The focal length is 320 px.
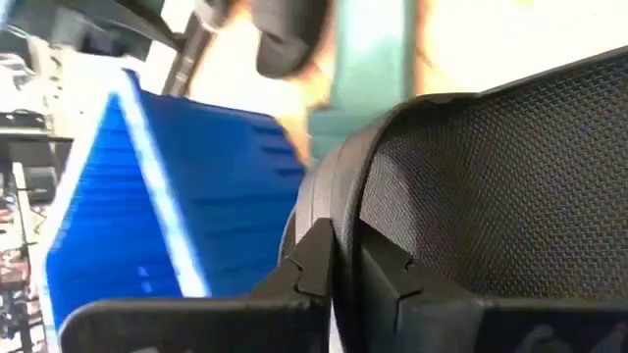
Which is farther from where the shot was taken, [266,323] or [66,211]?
[66,211]

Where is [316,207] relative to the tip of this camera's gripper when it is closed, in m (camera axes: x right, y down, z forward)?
(-0.010, -0.009, 0.005)

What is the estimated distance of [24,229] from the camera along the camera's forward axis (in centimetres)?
265.9

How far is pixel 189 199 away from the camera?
25.2 cm

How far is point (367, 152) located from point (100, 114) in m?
0.327

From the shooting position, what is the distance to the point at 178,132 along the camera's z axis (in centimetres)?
29.3

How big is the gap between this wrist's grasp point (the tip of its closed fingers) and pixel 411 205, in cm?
5.3

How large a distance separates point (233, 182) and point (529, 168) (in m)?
0.239

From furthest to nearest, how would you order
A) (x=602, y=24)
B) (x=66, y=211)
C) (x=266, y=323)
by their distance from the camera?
(x=66, y=211) → (x=602, y=24) → (x=266, y=323)

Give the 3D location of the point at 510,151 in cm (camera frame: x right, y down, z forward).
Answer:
(9.1, -1.3, 14.8)

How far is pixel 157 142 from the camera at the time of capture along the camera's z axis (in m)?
0.256

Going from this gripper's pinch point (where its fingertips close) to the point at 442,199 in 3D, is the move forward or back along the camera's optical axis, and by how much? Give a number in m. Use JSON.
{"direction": "forward", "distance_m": 0.042}

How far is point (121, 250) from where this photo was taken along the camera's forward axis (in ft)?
1.841

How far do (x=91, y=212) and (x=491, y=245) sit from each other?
49.5cm

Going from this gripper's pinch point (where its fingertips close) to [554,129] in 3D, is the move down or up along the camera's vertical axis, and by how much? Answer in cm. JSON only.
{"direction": "up", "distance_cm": 4.2}

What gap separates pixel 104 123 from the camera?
323mm

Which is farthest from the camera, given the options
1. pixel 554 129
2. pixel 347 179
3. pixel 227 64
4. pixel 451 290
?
pixel 227 64

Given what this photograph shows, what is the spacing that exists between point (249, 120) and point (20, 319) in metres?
3.187

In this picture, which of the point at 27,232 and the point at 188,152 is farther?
the point at 27,232

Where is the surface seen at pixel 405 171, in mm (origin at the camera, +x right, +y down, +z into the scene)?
(42, -4, 148)

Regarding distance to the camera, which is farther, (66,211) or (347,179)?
(66,211)

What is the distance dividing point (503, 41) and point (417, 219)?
7.55 inches

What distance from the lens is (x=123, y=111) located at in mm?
322

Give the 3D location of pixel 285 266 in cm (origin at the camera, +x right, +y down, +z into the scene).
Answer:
(-0.7, 1.9, 7.0)

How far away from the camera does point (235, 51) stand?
49.4 centimetres

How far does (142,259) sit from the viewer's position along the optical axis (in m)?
0.593

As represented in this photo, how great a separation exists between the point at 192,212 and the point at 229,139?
115mm
